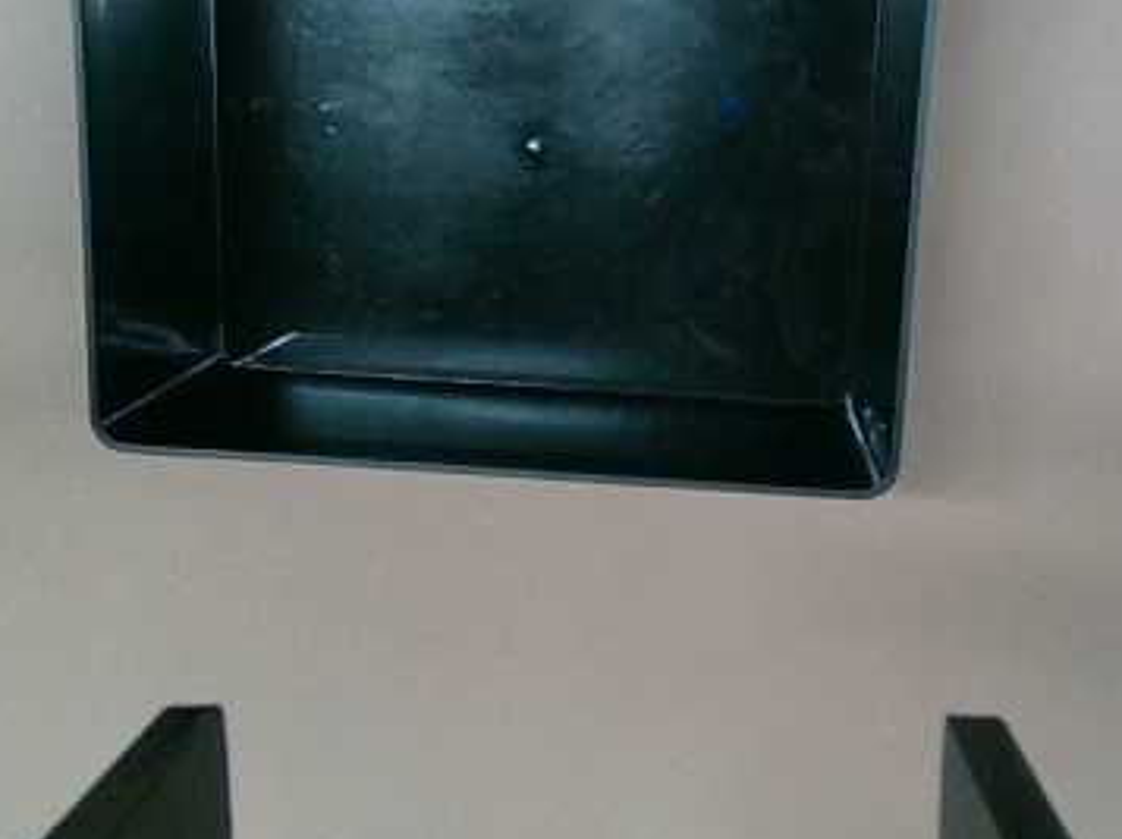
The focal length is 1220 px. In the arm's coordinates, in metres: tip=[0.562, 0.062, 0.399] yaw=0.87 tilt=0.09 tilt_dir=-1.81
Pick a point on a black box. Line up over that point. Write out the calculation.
Black box: at (152, 142)
Going straight down, the gripper lands at: (712, 298)
Error right in the picture ≈ -0.239 m
Error up in the picture ≈ 0.074 m
Picture right, in the arm's axes = (cos(yaw), sin(yaw)) = (cos(0.87), sin(0.87)) = (0.645, 0.764)
Picture up, in the arm's axes = (-sin(yaw), cos(yaw)) = (-0.764, 0.645)
Move = error right · picture right + error up · picture up = -0.239 · (0.645, 0.764) + 0.074 · (-0.764, 0.645) = (-0.211, -0.135) m
New position = tip + move = (0.562, 0.062) + (-0.211, -0.135) = (0.351, -0.073) m
Length of the move = √((-0.211)² + (-0.135)²) = 0.250 m
Lined up before the move (within 0.02 m)? 0.250 ≥ 0.02, so no
